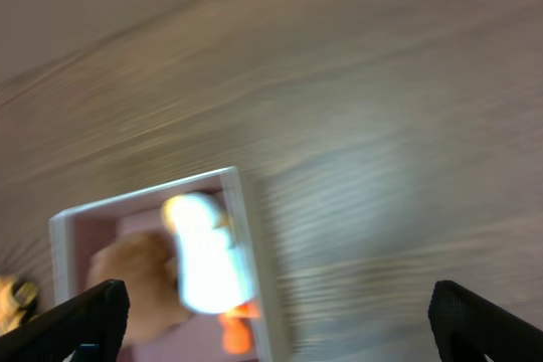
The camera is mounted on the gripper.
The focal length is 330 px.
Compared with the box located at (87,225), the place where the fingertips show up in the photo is lower.
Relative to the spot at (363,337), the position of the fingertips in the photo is higher.
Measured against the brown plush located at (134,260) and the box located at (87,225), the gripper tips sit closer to the brown plush.
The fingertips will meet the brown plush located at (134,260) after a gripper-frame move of 14.1 cm to the left, 13.8 cm down and 19.0 cm forward.
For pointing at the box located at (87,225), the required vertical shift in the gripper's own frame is down.
